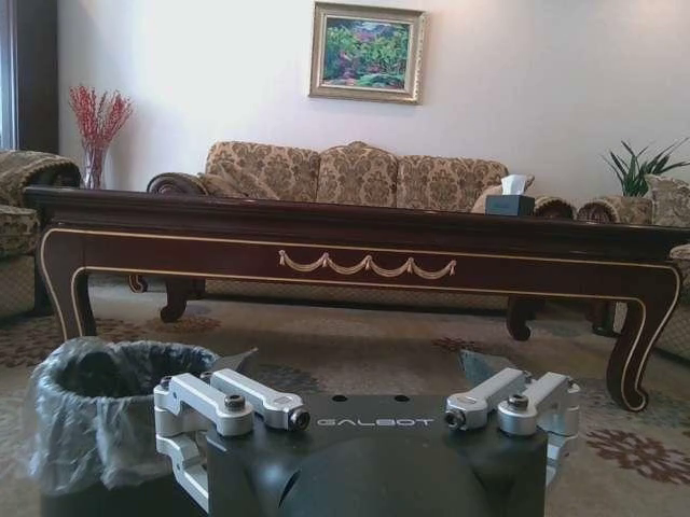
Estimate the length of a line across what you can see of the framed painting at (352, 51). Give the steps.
Real size ≈ 78.0 cm
Edges: (313, 49), (421, 57)
Size in the image = √((421 - 313)² + (57 - 49)²) = 108 px
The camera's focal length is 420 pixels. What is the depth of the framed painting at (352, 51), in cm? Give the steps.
Distance from the camera = focal length × real size / size in the image = 420 × 78.0 / 108 = 303.3 cm
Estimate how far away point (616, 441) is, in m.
0.966
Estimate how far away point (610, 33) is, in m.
3.052
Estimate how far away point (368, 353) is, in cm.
151.3
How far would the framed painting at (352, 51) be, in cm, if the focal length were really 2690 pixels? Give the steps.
Distance from the camera = focal length × real size / size in the image = 2690 × 78.0 / 108 = 1942.8 cm
